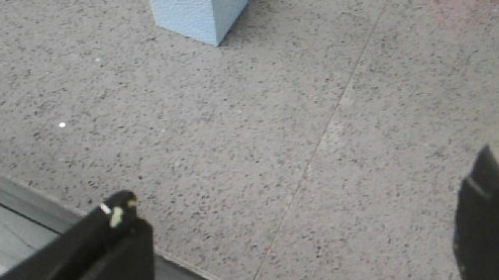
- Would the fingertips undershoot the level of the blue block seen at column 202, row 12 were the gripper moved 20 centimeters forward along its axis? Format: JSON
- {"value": true}
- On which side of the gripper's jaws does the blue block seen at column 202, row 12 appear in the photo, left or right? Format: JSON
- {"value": "left"}
